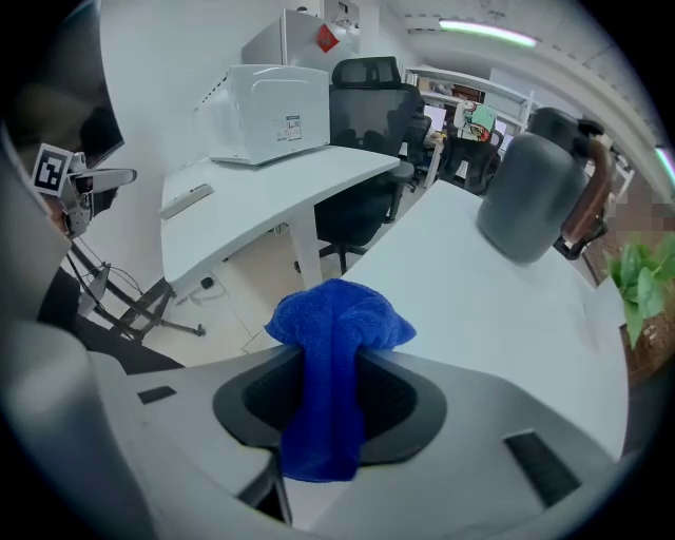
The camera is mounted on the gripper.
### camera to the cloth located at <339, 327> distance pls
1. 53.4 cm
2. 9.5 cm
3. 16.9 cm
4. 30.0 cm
2.

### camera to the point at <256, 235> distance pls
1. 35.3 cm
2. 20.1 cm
2.

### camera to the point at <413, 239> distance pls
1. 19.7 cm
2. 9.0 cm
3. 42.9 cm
1.

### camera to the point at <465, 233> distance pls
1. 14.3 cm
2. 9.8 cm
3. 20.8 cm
3.

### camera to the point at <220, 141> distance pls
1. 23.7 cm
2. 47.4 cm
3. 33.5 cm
3.

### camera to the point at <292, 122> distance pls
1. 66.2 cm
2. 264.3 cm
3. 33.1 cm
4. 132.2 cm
3.

